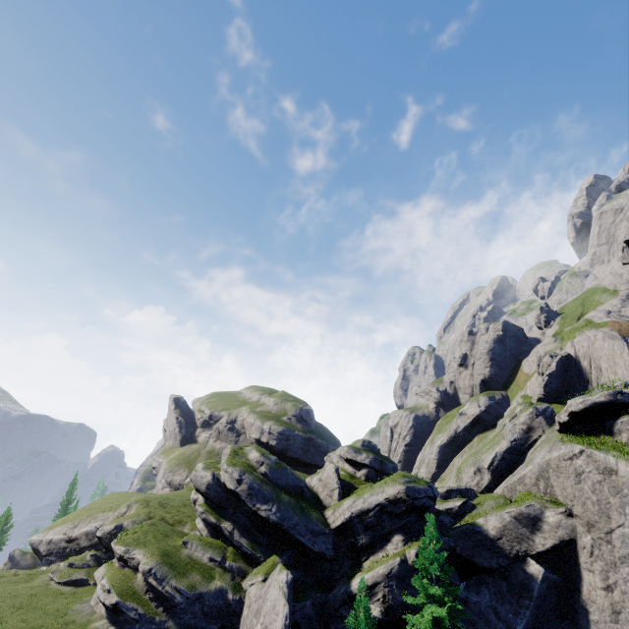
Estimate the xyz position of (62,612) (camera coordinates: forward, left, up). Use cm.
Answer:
(2819, 2259, -2673)

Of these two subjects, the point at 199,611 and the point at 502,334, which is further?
the point at 502,334

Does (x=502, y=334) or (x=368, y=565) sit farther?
(x=502, y=334)

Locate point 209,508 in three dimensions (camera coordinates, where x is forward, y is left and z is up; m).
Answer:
(36.53, 12.16, -22.55)

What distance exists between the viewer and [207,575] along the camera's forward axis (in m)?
30.2

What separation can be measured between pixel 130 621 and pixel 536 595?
1431 inches

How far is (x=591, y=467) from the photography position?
29.5 meters

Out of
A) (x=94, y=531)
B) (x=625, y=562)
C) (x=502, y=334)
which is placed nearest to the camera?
(x=625, y=562)

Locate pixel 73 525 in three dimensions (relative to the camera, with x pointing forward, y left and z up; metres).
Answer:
(43.12, 33.08, -28.91)

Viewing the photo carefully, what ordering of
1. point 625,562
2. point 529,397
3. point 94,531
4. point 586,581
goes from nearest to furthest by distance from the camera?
1. point 625,562
2. point 586,581
3. point 94,531
4. point 529,397

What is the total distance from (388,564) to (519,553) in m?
13.5

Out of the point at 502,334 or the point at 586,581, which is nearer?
the point at 586,581

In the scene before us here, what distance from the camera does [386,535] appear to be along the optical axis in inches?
1246

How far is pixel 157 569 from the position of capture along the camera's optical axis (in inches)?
1154

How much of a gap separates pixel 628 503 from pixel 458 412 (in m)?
46.6

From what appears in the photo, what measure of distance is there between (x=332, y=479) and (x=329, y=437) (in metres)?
33.7

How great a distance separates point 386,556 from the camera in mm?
29438

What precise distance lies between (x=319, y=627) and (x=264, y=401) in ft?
147

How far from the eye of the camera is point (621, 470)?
89.2 ft

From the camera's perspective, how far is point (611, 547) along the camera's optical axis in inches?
1061

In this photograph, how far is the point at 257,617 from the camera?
86.0 feet

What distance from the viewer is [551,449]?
35.0 metres

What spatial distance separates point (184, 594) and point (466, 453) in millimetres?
52263
